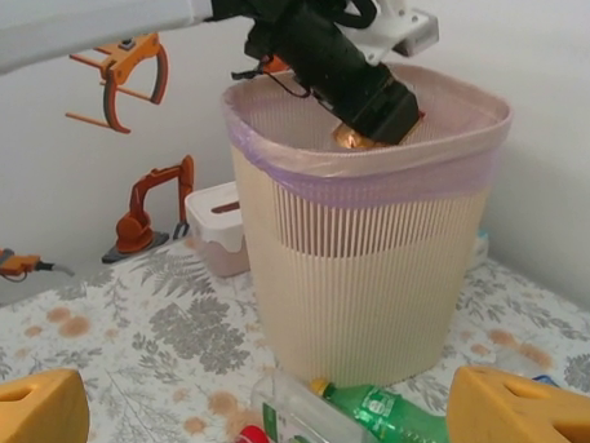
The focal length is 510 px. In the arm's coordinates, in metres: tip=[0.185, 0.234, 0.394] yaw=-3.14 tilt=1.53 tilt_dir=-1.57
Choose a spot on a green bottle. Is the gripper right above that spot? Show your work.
Green bottle: at (403, 426)
Where the gripper would land: below the image
Gap right in the image ~ 0.113 m
Gap up in the image ~ 0.244 m
Image right, in the arm's axes = (cos(yaw), sin(yaw)) = (cos(-3.14), sin(-3.14)) = (-1.000, -0.002)
Image up, in the arm's axes = (-sin(yaw), cos(yaw)) = (0.002, -1.000)
Move = gap right * image right + gap up * image up = 0.113 * (-1.000, -0.002) + 0.244 * (0.002, -1.000) = (-0.113, -0.244) m
Target = tip + move = (0.185, 0.234) + (-0.113, -0.244) = (0.072, -0.010) m
Length of the move = sqrt((-0.113)**2 + (-0.244)**2) = 0.269 m
Lined up (within 0.02 m)? 0.269 >= 0.02, so no
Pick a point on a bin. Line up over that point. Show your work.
Bin: at (367, 267)
Where the gripper would land: below the image
Gap right in the image ~ 0.083 m
Gap up in the image ~ 0.310 m
Image right, in the arm's axes = (cos(yaw), sin(yaw)) = (cos(-3.14), sin(-3.14)) = (-1.000, -0.002)
Image up, in the arm's axes = (-sin(yaw), cos(yaw)) = (0.002, -1.000)
Move = gap right * image right + gap up * image up = 0.083 * (-1.000, -0.002) + 0.310 * (0.002, -1.000) = (-0.082, -0.310) m
Target = tip + move = (0.185, 0.234) + (-0.082, -0.310) = (0.103, -0.076) m
Length of the move = sqrt((-0.082)**2 + (-0.310)**2) = 0.321 m
Lined up already (within 0.02 m)? 0.321 >= 0.02, so no
